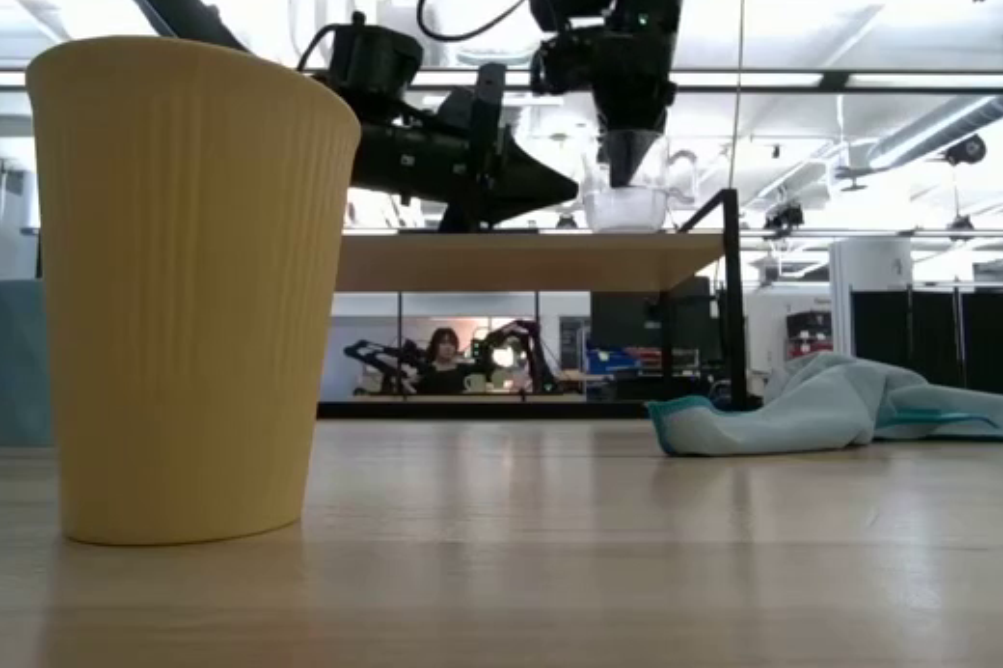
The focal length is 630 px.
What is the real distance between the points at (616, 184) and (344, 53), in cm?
25.2
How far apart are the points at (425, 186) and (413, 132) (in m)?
0.044
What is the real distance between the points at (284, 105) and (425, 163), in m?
0.113
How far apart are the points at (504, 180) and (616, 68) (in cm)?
12.8
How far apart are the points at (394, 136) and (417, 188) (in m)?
0.044
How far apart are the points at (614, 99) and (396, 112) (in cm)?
18.5
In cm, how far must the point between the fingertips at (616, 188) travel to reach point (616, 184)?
1.0
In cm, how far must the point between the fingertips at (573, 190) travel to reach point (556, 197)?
1.8
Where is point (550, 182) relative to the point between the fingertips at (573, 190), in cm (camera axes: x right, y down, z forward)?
-2.1, -0.3, -1.4
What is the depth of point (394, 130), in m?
0.511
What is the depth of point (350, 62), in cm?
51.4
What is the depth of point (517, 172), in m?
0.517
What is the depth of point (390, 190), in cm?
52.1
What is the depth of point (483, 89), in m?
0.444
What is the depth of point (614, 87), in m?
0.511
